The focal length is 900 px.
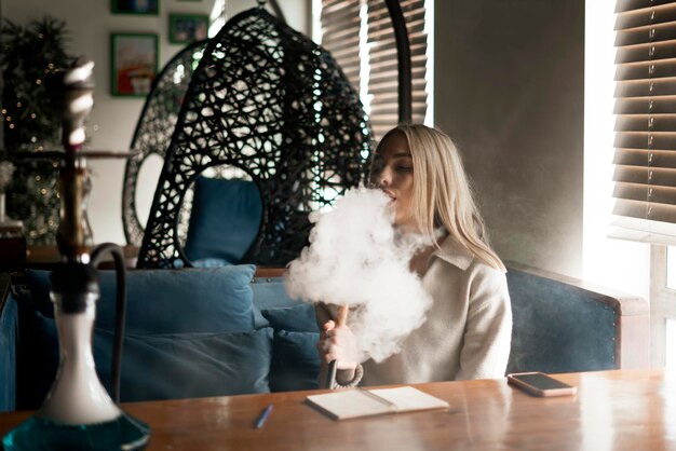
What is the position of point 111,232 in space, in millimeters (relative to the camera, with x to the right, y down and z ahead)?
(-1960, 61, 7809)

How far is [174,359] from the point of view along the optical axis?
250 centimetres

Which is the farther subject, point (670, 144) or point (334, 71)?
point (334, 71)

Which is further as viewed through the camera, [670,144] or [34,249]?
[34,249]

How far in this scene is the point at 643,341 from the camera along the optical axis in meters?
2.44

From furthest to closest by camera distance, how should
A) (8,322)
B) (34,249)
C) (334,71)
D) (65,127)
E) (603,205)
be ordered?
(34,249), (334,71), (603,205), (8,322), (65,127)

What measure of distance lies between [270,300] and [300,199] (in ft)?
1.96

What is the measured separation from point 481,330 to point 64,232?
1.28 meters

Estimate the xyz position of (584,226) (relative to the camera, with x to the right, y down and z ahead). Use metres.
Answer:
(0.79, 0.00, 2.89)

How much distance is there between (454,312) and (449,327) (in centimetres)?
4

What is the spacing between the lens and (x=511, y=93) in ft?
10.6

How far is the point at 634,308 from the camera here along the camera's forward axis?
2.42 meters

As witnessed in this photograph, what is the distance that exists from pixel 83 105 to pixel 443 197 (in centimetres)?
131

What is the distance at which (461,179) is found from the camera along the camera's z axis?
2412 mm

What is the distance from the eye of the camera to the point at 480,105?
3.44 m

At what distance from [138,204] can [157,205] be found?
4.61 metres

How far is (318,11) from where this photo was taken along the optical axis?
6242mm

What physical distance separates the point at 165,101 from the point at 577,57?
172 inches

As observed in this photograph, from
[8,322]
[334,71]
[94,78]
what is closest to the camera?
[8,322]

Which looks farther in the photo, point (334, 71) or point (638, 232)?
point (334, 71)

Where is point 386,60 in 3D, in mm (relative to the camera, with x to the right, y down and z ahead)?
(258, -886, 4848)

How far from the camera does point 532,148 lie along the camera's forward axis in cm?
312

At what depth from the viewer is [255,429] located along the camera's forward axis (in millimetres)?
1488
